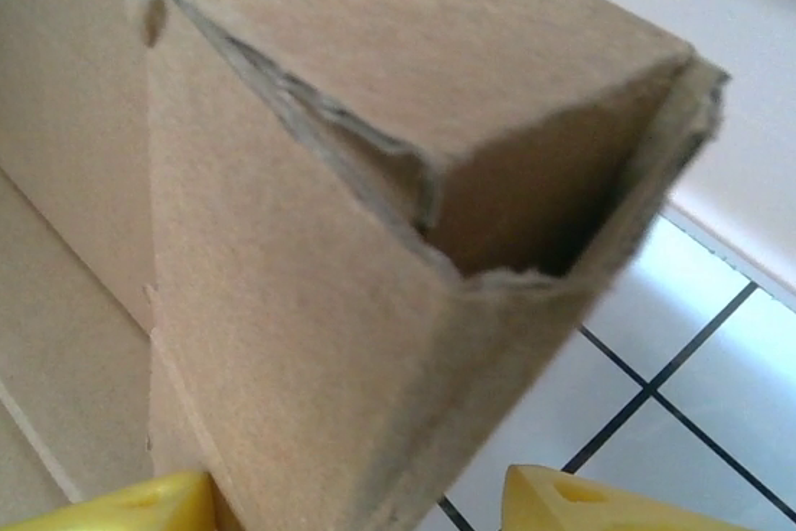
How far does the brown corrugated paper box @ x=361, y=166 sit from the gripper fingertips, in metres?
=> 0.065 metres
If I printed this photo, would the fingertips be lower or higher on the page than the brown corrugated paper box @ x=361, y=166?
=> lower
